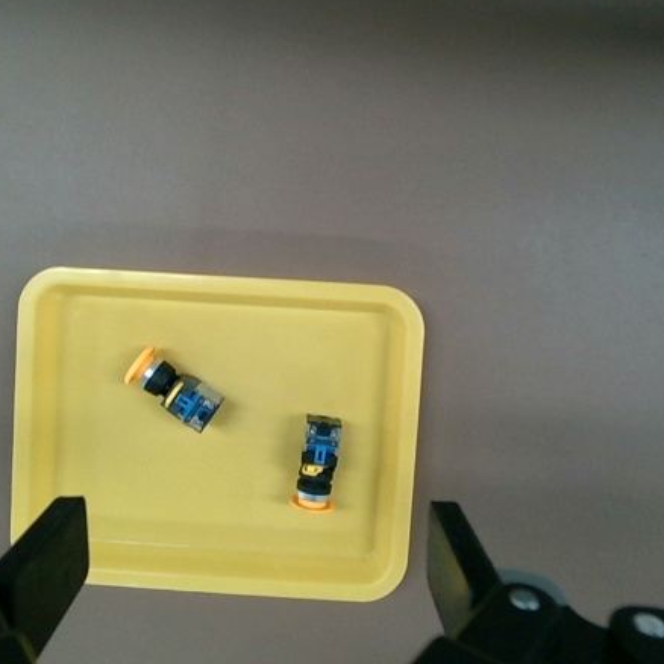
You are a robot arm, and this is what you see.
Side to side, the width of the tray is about 33 cm.
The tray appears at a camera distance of 51 cm.
